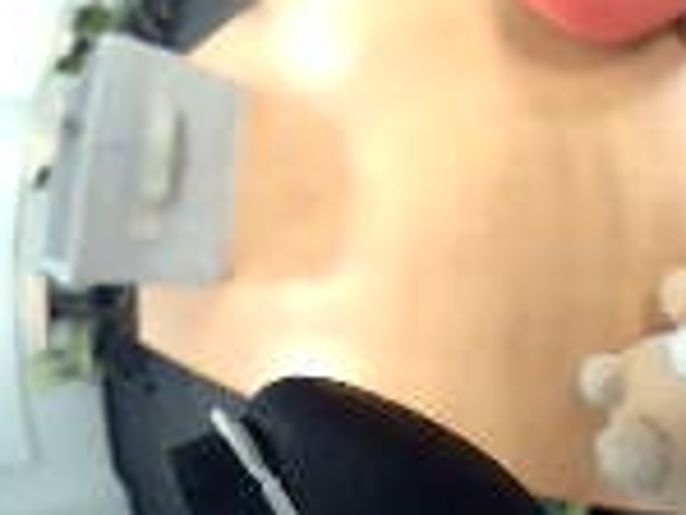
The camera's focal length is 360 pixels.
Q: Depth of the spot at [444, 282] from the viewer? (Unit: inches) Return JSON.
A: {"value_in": 9}
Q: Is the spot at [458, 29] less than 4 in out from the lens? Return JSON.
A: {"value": false}
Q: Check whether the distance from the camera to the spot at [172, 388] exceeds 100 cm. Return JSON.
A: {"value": true}
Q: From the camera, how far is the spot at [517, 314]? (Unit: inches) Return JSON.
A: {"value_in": 8}
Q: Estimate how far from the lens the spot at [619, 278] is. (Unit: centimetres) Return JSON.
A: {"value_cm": 17}
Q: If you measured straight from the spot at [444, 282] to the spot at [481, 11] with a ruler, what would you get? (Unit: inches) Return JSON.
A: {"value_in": 7}
